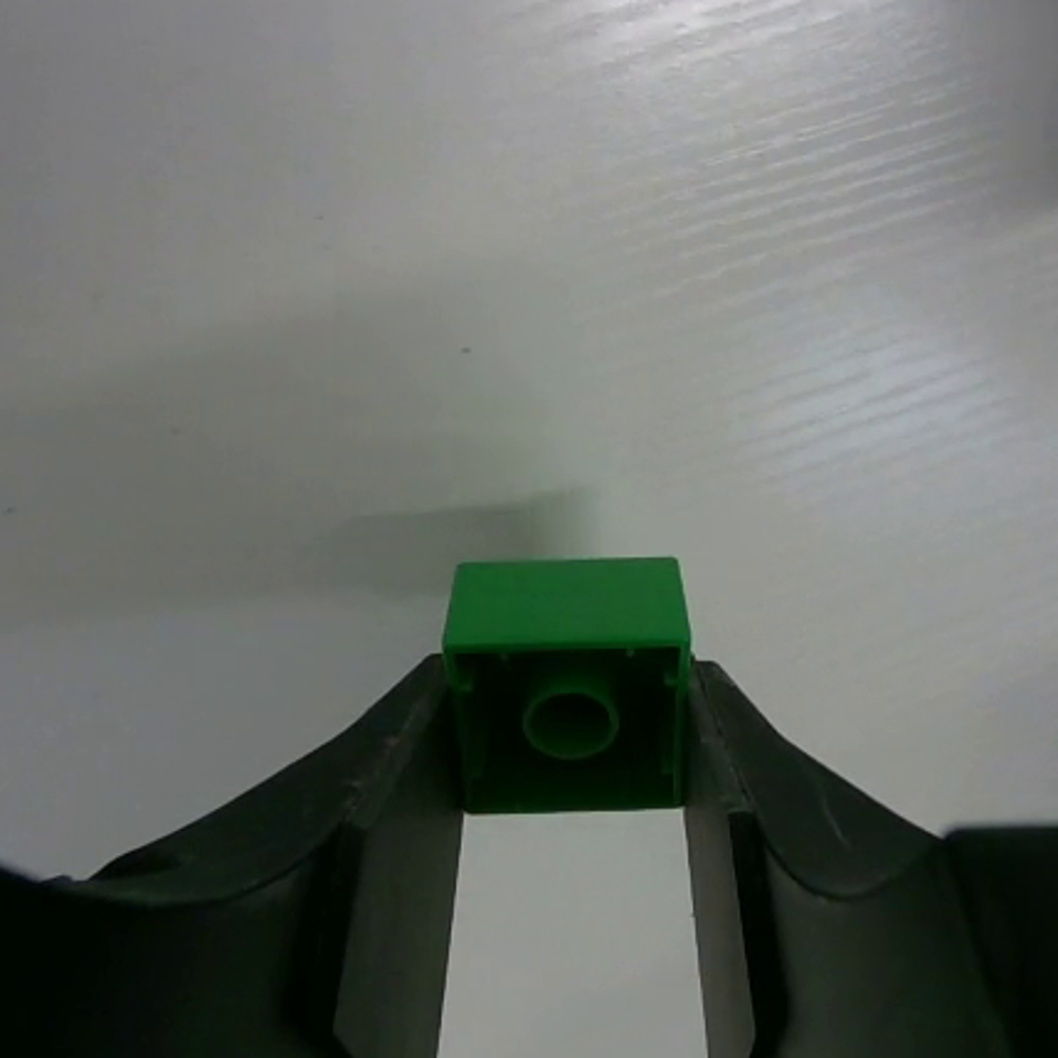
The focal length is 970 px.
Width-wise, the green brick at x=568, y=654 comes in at 3.1 cm.
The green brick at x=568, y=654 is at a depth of 13.2 cm.
